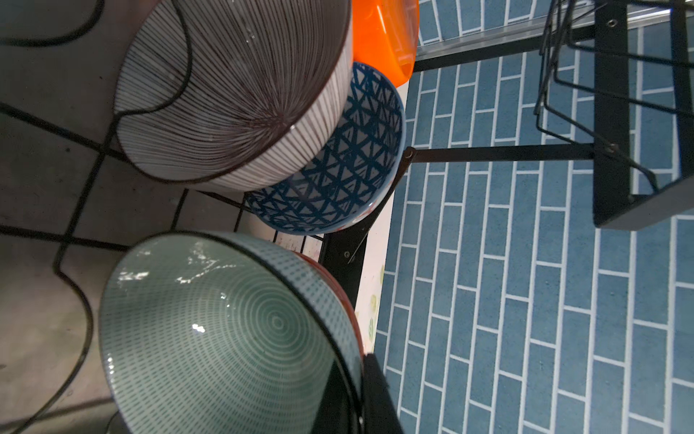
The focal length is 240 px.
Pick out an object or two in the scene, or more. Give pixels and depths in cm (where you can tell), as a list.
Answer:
- blue bowl (349, 168)
- striped bowl (232, 94): 14.0 cm
- pale green bowl (226, 337): 13.2 cm

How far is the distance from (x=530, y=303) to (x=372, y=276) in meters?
0.274

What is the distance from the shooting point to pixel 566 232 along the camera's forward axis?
415 millimetres

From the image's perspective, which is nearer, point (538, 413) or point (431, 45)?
point (538, 413)

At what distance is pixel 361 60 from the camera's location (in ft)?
0.554

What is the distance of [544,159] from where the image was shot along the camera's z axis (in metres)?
0.183

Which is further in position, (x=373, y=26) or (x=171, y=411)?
(x=373, y=26)

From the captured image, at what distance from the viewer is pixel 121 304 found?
3.92 inches

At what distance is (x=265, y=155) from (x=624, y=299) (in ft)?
1.784

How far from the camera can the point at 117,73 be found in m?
0.123

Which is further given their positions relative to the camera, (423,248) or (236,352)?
(423,248)

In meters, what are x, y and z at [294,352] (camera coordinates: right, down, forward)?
(-0.031, 0.062, 0.128)

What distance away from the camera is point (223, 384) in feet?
0.418

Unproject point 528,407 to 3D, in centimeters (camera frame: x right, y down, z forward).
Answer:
(29.1, 27.9, 40.5)

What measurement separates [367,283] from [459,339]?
0.211m

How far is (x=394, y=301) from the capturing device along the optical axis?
0.538m

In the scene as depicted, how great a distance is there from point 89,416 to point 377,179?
190 millimetres

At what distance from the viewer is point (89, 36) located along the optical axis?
0.114 meters
